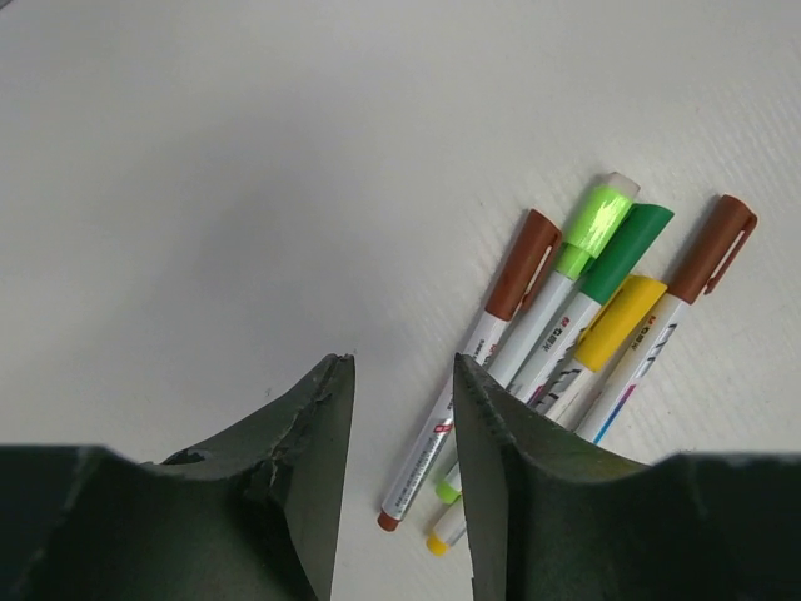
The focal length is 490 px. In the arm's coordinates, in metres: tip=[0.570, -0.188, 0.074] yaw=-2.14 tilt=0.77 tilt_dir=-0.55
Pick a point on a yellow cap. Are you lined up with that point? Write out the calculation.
Yellow cap: at (638, 294)
Spot straight below the gripper: (405, 338)
Gap right in the image ≈ 0.087 m
Gap up in the image ≈ 0.019 m
Image right, in the arm's axes = (cos(yaw), sin(yaw)) = (cos(-2.14), sin(-2.14)) = (-0.539, -0.842)
Image up, in the arm's axes = (-sin(yaw), cos(yaw)) = (0.842, -0.539)
Move = gap right * image right + gap up * image up = 0.087 * (-0.539, -0.842) + 0.019 * (0.842, -0.539) = (-0.031, -0.083) m
Target = tip + move = (0.570, -0.188) + (-0.031, -0.083) = (0.539, -0.271) m
Length of the move = sqrt((-0.031)^2 + (-0.083)^2) = 0.089 m
Lined up (within 0.02 m)? 0.089 >= 0.02, so no
